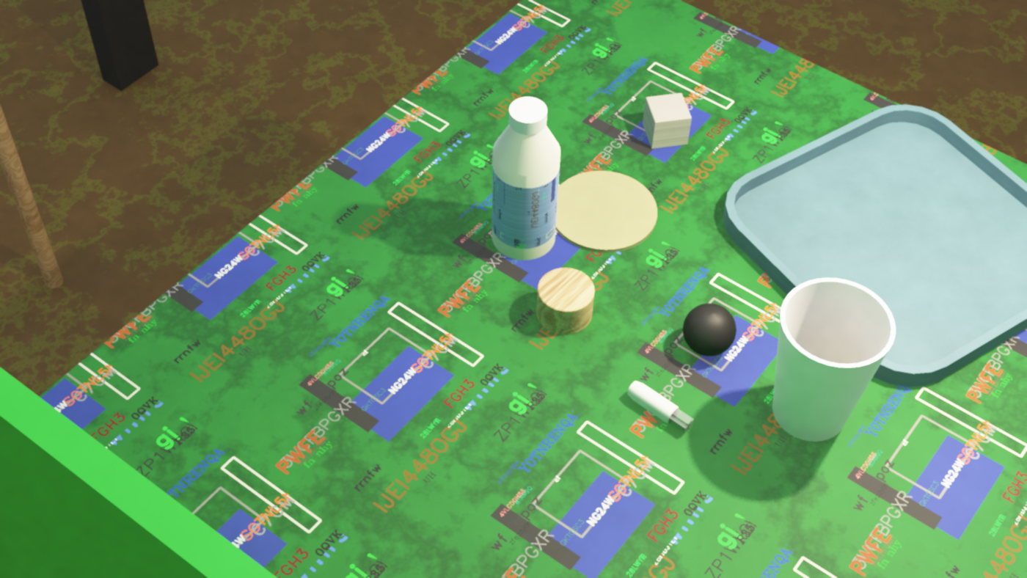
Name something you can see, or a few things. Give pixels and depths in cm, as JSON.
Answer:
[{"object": "plug", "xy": [659, 406], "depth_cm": 107.5}, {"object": "cube", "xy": [667, 120], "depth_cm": 125.3}]

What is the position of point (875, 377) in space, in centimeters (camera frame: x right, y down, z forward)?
(29.1, 7.1, 111.4)

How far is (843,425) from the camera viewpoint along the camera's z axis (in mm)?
1069

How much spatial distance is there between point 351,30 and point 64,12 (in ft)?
1.840

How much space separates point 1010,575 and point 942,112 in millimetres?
1703

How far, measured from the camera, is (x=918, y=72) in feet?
8.630

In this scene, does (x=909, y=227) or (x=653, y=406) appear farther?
(x=909, y=227)

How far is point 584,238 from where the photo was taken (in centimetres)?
119.9

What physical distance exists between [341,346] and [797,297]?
0.365 metres

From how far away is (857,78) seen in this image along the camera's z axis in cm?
261.8

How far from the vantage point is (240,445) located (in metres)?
1.062

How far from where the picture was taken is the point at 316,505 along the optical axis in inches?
40.53

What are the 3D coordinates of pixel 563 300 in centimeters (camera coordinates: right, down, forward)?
(4.0, 0.9, 111.9)

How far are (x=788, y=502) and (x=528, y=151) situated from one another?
33.8cm

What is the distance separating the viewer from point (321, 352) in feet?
3.676

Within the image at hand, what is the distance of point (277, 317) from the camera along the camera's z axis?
114.3cm

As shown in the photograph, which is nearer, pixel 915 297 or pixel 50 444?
pixel 50 444
